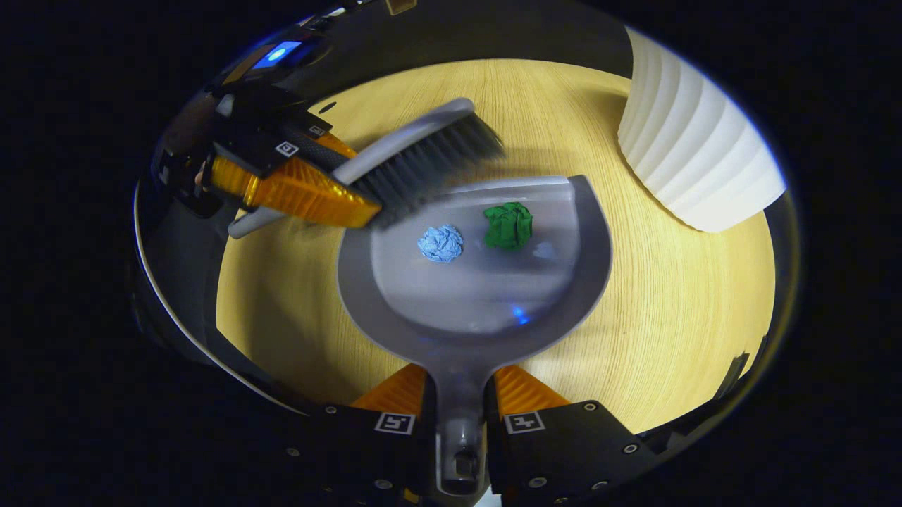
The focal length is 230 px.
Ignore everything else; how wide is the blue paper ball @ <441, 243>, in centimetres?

3.7 centimetres.

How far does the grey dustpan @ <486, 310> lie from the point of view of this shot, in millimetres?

159 millimetres.

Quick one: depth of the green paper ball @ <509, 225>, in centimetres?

16.2 centimetres.

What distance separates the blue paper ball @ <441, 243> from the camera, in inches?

7.0 inches.

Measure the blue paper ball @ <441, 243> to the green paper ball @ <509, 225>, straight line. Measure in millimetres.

55 millimetres.

